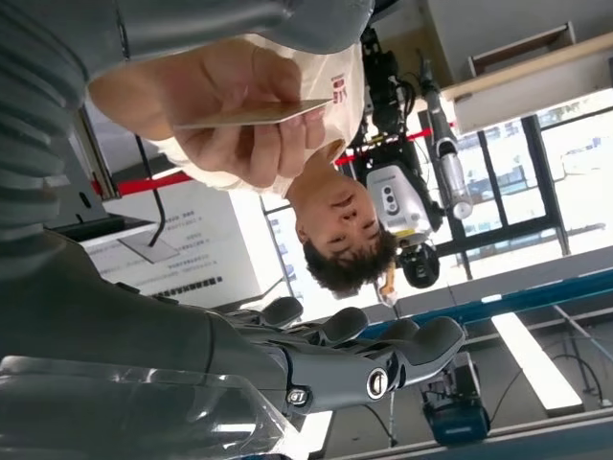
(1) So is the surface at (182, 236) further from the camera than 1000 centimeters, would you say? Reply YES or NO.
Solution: NO.
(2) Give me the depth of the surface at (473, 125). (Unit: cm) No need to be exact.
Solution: Approximately 274 centimeters.
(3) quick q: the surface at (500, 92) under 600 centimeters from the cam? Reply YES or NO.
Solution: YES.
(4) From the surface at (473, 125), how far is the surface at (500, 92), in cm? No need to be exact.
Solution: Approximately 27 centimeters.
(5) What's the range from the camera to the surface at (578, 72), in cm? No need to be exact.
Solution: Approximately 258 centimeters.
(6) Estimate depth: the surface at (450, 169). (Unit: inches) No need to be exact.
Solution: Approximately 71 inches.
